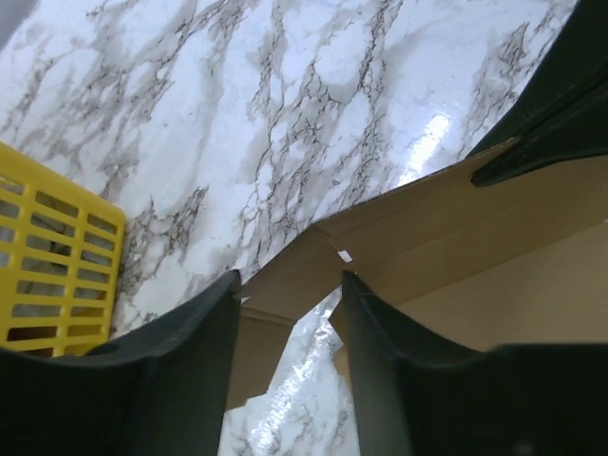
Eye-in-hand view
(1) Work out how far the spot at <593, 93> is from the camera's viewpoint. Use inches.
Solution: About 3.5 in.
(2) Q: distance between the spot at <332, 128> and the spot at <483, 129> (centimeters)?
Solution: About 12.4 cm.
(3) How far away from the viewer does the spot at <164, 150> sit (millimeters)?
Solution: About 357 mm.
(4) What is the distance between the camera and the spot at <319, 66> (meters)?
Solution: About 0.339 m.
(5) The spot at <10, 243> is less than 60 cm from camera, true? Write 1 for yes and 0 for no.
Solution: 1
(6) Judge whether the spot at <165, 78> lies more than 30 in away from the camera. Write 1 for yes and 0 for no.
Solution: 0
